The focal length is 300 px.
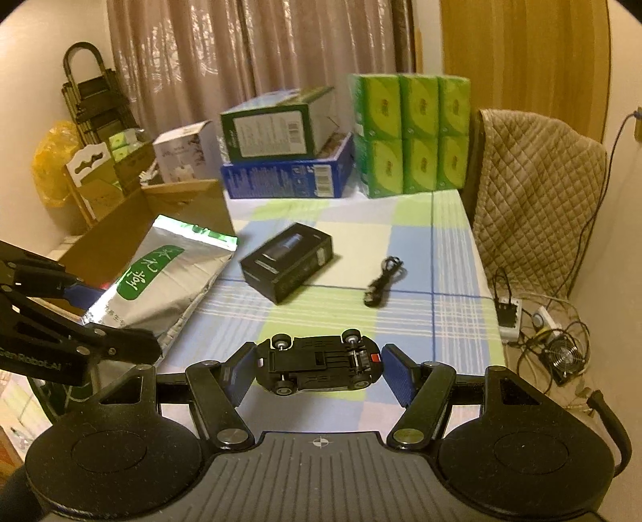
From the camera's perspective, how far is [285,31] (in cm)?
113.6

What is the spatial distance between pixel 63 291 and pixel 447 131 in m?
0.67

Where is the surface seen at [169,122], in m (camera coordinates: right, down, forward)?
(-0.976, -1.008, 1.585)

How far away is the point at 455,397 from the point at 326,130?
2.273ft

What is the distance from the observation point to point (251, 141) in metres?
0.59

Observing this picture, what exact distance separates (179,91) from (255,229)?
1.53 meters

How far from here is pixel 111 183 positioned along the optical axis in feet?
3.51

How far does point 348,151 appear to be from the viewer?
0.68 metres

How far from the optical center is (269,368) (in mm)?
129

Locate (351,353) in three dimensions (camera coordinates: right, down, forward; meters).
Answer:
(0.015, 0.035, 0.137)

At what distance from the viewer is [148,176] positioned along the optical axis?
115.9 centimetres

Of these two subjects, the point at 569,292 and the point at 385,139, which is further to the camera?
the point at 569,292

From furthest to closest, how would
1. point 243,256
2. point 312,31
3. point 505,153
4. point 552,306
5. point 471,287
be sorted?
point 312,31
point 552,306
point 505,153
point 243,256
point 471,287

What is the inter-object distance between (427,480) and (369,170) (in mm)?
605

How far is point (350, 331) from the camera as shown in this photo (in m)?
0.14

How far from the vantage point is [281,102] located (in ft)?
1.81

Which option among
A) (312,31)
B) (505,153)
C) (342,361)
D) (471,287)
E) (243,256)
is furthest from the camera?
(312,31)

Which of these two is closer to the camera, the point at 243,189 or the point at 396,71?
the point at 243,189

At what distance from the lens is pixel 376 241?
0.51 meters

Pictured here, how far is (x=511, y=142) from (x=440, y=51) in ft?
0.91

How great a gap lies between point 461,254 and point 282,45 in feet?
4.77

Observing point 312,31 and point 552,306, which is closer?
point 552,306

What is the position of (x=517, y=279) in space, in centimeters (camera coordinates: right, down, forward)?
(59.2, 0.5, 76.3)
